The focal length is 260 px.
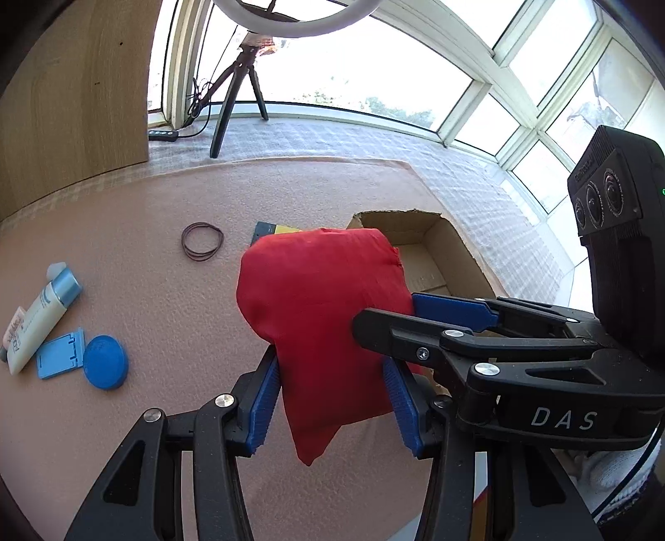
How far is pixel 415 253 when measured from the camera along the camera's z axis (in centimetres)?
39.9

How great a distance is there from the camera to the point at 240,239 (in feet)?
0.98

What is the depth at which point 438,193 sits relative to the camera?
1.899 ft

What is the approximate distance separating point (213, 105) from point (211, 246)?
15.91 inches

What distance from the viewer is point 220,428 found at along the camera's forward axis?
61mm

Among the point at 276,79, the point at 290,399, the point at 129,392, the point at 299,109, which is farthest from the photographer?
the point at 299,109

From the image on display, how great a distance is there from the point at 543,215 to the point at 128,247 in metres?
1.80

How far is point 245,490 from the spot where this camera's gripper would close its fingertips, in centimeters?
18.0

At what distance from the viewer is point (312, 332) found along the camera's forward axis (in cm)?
10.9

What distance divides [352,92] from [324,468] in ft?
2.68

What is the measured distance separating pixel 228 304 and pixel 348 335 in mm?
184

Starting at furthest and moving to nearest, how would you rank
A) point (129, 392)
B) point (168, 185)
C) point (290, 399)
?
1. point (168, 185)
2. point (129, 392)
3. point (290, 399)

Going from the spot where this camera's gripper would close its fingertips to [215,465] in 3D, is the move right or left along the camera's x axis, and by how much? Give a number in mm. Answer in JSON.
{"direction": "left", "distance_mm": 30}

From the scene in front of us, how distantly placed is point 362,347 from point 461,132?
3.841 feet

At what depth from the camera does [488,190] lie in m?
0.80

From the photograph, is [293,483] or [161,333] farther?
[161,333]

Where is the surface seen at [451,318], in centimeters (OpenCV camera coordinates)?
(6.4, 2.2, 12.7)

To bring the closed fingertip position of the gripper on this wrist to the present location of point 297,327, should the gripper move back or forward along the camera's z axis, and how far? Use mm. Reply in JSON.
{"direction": "back", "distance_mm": 23}

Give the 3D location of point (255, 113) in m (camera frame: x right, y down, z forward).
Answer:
(-0.179, -0.382, 0.483)

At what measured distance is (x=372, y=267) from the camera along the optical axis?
0.12 metres

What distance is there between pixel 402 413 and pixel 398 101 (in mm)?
878

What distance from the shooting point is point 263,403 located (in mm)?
79

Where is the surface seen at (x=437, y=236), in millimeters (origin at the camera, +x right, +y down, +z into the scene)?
(172, -71, 394)

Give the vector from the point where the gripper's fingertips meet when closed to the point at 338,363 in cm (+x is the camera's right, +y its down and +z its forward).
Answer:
(0.3, 0.3, -1.9)

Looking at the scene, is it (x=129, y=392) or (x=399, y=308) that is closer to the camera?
(x=399, y=308)

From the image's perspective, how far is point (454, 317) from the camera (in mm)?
126
